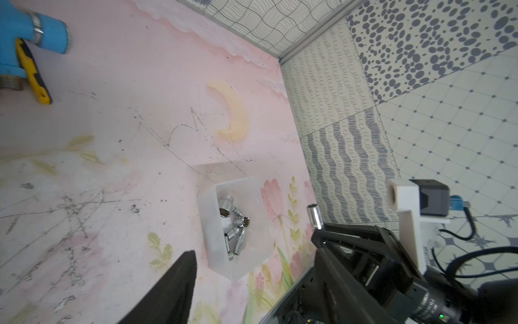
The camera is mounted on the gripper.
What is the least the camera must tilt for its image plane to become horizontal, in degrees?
50°.
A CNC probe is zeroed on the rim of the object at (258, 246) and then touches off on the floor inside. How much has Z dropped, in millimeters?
71 millimeters.
